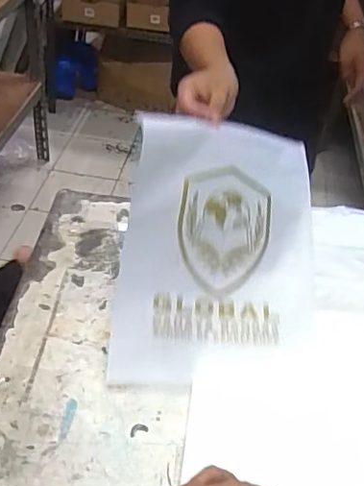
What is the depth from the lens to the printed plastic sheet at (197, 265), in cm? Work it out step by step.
Edges: (188, 117), (188, 384)
Actual size parallel to the image plane ≈ 34.9 cm
Size in the image = 384 − 117 = 267 px
Focal length ≈ 540 px
Distance = focal length × actual size / size in the image = 540 × 34.9 / 267 = 70.6 cm
